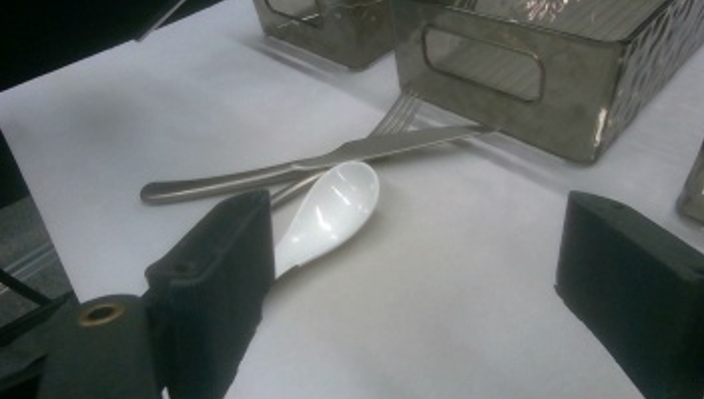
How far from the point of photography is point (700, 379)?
0.068m

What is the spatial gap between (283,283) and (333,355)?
0.049 m

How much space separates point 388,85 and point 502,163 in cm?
12.4

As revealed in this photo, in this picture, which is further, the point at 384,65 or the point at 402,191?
the point at 384,65

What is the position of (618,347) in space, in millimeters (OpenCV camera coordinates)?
(51, 28, 81)

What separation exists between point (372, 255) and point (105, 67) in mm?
380

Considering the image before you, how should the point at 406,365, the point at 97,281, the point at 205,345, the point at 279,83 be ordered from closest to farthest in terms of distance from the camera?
the point at 205,345, the point at 406,365, the point at 97,281, the point at 279,83

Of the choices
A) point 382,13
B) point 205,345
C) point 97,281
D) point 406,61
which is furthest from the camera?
point 382,13

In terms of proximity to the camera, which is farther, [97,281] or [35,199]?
[35,199]

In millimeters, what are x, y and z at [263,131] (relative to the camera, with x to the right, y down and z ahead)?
(-65, -51, 325)

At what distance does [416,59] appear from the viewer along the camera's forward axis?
0.948 feet

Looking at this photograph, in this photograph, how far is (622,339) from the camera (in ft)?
0.260

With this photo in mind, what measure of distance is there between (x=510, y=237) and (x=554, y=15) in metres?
0.253

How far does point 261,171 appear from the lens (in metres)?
0.284

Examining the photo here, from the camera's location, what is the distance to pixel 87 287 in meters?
0.249

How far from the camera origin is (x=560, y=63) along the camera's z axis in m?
0.208

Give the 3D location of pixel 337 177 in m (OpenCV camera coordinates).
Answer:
(-0.007, -0.012, 0.245)

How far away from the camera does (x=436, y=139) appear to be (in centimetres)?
26.5

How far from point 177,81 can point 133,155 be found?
104 millimetres

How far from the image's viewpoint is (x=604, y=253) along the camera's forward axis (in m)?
0.083

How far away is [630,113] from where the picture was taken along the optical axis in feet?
0.800

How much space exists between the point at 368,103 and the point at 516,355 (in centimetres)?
21.0

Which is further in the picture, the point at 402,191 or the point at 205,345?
the point at 402,191
